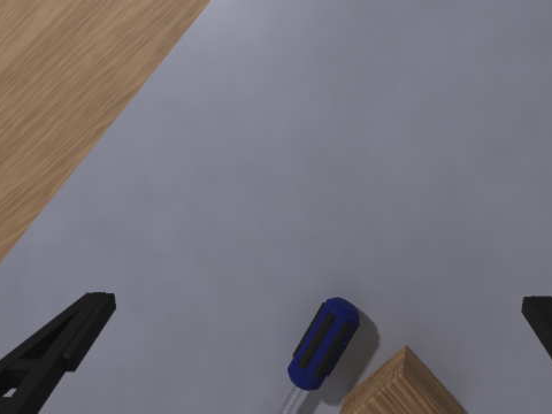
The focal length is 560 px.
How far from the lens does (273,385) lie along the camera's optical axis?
27.2 cm

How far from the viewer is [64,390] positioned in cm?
30.2

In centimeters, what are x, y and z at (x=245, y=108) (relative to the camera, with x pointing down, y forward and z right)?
(-4.7, 26.9, -1.5)

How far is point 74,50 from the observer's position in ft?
0.96

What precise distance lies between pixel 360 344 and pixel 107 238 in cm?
13.9

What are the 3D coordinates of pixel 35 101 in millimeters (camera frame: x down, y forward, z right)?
(-55, 300, -126)

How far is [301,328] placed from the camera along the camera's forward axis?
0.27 meters

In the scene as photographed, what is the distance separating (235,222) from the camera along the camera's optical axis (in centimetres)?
27.3

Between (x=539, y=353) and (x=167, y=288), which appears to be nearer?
(x=539, y=353)

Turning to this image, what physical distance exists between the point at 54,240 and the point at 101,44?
10.5cm

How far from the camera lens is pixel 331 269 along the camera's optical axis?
10.29 inches

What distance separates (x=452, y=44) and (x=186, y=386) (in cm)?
20.8

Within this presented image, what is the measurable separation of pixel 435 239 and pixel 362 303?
0.147 ft

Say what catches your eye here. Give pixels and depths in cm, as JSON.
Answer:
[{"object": "screwdriver", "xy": [321, 347], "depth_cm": 24.6}]

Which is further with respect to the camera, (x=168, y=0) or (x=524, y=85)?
(x=168, y=0)

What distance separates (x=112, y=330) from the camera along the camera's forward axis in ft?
0.96

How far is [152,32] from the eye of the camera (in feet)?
0.92
